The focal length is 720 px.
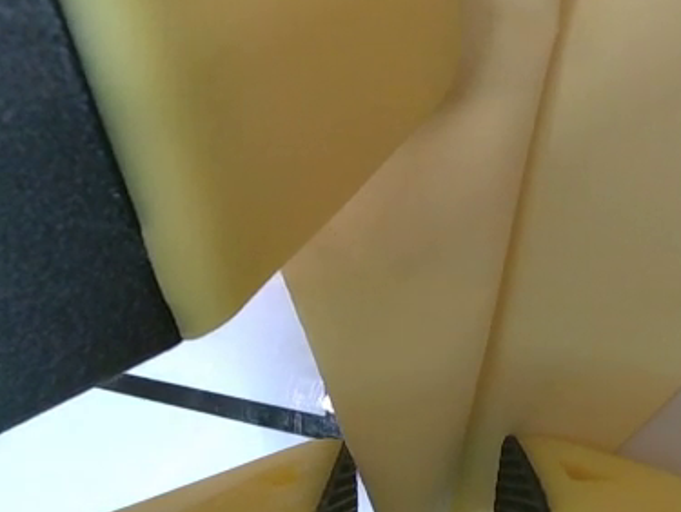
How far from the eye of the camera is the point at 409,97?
0.226 feet

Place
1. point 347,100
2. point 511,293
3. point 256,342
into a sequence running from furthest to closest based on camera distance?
point 256,342 → point 511,293 → point 347,100

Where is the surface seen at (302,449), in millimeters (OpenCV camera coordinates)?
(-4, 24, 91)

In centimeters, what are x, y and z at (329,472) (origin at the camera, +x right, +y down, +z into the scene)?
(-0.1, 2.4, 8.2)

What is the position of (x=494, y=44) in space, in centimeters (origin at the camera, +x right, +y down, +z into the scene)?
(1.6, -2.2, 7.4)

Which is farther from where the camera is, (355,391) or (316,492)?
(355,391)

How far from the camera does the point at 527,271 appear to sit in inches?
3.26

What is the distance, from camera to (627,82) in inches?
2.76

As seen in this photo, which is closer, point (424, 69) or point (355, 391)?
point (424, 69)

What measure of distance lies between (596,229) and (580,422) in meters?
0.025

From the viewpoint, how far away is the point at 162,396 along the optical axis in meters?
0.125

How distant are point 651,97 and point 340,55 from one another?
3.4cm

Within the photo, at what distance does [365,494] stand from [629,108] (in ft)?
0.217

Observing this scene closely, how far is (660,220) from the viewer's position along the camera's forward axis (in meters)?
0.074

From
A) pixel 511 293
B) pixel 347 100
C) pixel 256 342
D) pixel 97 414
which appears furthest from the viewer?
pixel 97 414

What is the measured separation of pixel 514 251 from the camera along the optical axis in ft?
0.272

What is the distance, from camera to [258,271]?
0.059 m

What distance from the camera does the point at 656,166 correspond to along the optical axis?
0.235 ft

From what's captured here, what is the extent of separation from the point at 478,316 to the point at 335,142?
36 mm

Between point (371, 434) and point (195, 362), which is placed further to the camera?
point (195, 362)

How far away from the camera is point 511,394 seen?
0.293 feet

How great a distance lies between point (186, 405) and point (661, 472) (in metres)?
0.076
